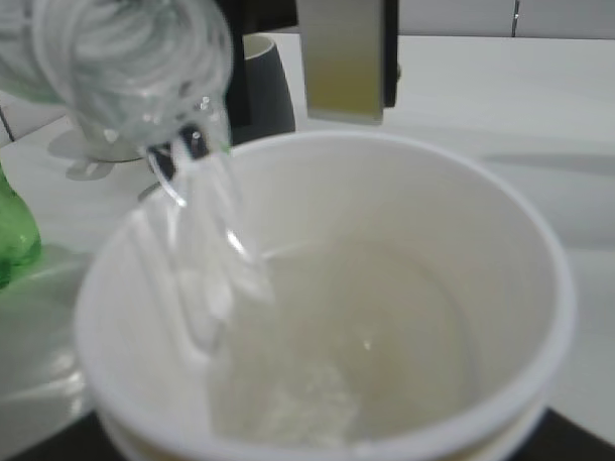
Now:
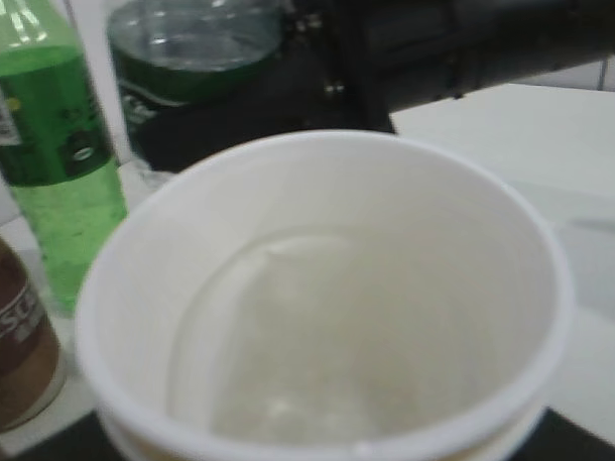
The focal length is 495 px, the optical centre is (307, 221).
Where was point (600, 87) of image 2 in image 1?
[512, 33]
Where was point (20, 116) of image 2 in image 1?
out of view
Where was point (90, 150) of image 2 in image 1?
out of view
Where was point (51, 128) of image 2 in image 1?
out of view
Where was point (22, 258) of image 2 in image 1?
out of view
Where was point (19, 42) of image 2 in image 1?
out of view
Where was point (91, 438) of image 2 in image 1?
on the gripper
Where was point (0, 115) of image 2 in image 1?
out of view
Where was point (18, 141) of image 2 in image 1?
out of view
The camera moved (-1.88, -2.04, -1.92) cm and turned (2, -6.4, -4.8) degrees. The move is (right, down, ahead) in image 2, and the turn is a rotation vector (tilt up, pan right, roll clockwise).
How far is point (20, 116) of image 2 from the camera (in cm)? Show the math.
In image 1: out of view, so can't triangulate
Depth by eye ≈ 24.4 cm
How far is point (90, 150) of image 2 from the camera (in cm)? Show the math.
In image 1: out of view, so can't triangulate
Depth by eye ≈ 26.8 cm
